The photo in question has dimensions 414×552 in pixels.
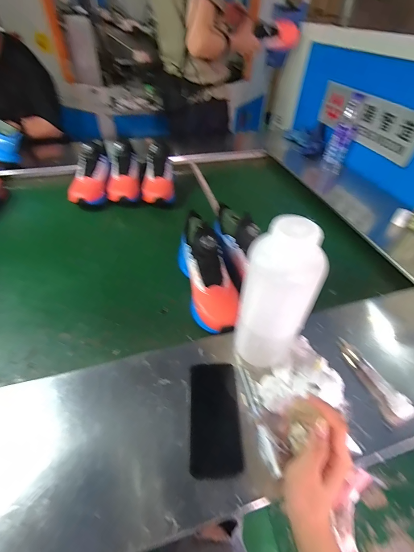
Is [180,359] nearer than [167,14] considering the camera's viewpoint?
Yes

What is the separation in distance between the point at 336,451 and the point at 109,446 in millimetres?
284

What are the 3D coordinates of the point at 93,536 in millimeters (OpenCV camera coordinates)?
(-129, 294, 302)

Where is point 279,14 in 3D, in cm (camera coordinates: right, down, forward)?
(42.6, -153.1, 155.9)

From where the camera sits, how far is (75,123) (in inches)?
51.93

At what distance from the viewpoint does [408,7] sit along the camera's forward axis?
772mm

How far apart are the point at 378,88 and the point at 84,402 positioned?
127.9 cm

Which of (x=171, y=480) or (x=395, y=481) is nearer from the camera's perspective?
(x=171, y=480)

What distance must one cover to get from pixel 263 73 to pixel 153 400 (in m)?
2.113

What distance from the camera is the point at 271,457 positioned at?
0.343 meters

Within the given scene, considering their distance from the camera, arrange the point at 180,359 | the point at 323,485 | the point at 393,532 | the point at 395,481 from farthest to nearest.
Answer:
the point at 395,481
the point at 393,532
the point at 180,359
the point at 323,485

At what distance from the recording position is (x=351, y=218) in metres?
1.071

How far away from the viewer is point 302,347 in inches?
17.48

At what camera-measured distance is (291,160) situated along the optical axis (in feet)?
4.003

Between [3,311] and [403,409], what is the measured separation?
733 millimetres

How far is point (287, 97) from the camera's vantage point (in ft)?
4.166

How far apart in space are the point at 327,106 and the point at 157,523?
4.282 feet

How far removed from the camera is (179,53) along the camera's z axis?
111.3cm

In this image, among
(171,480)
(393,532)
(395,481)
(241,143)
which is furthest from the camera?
(241,143)

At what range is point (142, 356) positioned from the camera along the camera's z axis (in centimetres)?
46.0

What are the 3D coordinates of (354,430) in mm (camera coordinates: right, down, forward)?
(213, 223, 385)

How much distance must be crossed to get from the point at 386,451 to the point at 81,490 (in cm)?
40.4

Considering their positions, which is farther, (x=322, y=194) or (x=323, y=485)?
(x=322, y=194)
